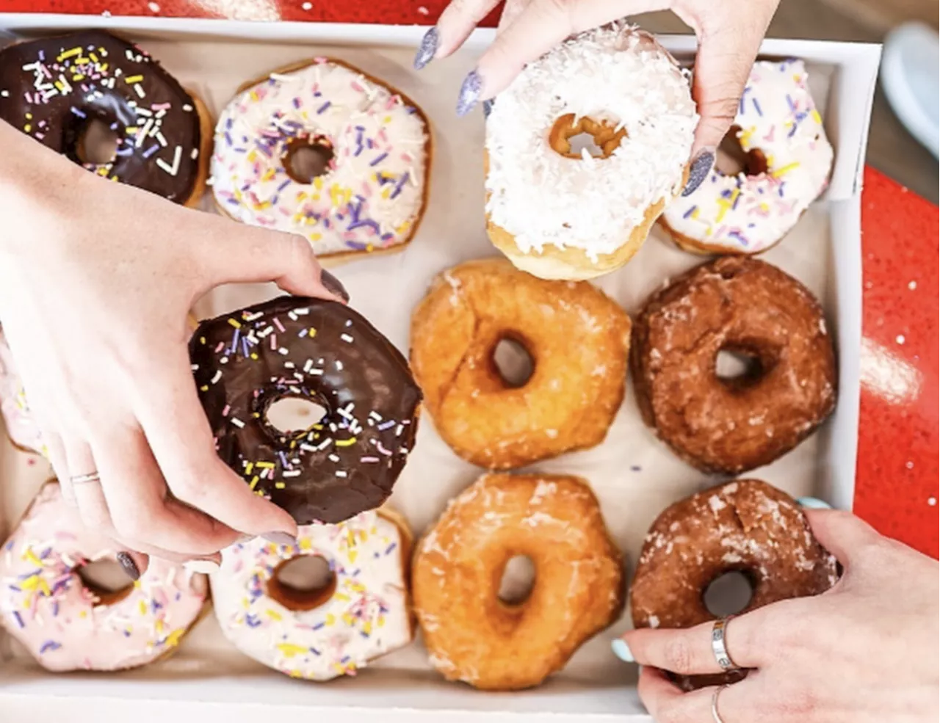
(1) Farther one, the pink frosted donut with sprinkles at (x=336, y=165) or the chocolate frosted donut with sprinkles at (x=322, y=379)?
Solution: the pink frosted donut with sprinkles
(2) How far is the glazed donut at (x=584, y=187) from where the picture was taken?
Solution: about 483 millimeters
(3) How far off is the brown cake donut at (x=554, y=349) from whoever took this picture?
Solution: about 564 millimeters
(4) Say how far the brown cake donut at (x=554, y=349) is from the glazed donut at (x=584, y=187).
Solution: about 99 millimeters
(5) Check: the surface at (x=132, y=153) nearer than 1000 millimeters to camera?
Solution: yes
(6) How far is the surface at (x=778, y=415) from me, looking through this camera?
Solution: about 561 millimeters
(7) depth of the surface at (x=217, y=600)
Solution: about 577 millimeters
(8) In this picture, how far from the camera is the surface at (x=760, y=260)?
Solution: about 572 millimeters
